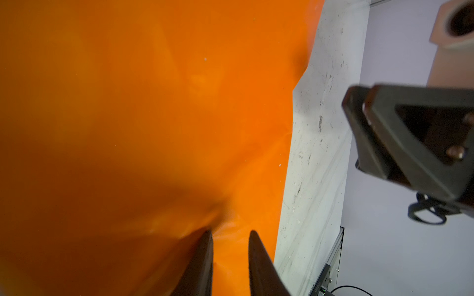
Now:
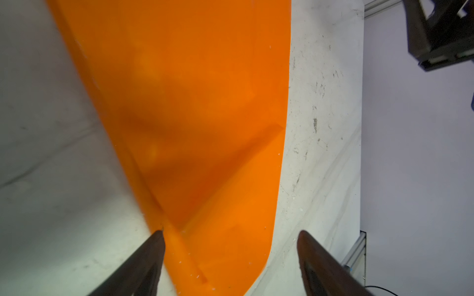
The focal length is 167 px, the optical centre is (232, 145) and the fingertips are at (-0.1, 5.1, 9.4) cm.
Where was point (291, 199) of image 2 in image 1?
[291, 212]
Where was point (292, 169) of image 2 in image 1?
[295, 177]
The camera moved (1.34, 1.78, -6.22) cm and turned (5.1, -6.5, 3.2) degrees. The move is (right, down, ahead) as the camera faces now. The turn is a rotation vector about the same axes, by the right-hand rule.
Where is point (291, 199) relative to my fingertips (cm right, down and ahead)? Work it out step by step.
In image 1: (291, 212)
Lens distortion: small
Corrected for the turn = (291, 212) rotated by (-5.1, 6.5, -3.2) degrees = (321, 230)
Disparity in y = 230 - 199 = 31 px
Pixels from centre = 230 - 145 = 85 px
Depth = (focal length * move down - pixels from centre * move ahead) / disparity = (167 * 1.78 - 85 * (-6.22)) / 31 = (297.26 - (-528.7)) / 31 = 825.96 / 31 = 26.6 cm
Right of the camera ≈ 9.4 cm
Down from the camera ≈ 7.9 cm
From the fingertips = (right, down, depth) - fingertips = (9.4, 7.9, 26.6) - (-0.1, 5.1, 9.4) = (9.5, 2.8, 17.2) cm
Would closing now pinch that exact spot? no
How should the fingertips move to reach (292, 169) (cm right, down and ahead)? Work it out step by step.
In image 1: (295, 177)
Lens distortion: small
Corrected for the turn = (295, 177) rotated by (-5.1, 6.5, -3.2) degrees = (322, 190)
Disparity in x = 322 - 292 = 30 px
Pixels from centre = 322 - 232 = 90 px
Depth = (focal length * move right - pixels from centre * move ahead) / disparity = (167 * 1.34 - 90 * (-6.22)) / 30 = (223.78 - (-559.8)) / 30 = 783.58 / 30 = 26.1 cm
Right of the camera ≈ 9.3 cm
Down from the camera ≈ 3.4 cm
From the fingertips = (right, down, depth) - fingertips = (9.3, 3.4, 26.1) - (-0.1, 5.1, 9.4) = (9.4, -1.7, 16.7) cm
Would closing now pinch that exact spot? no
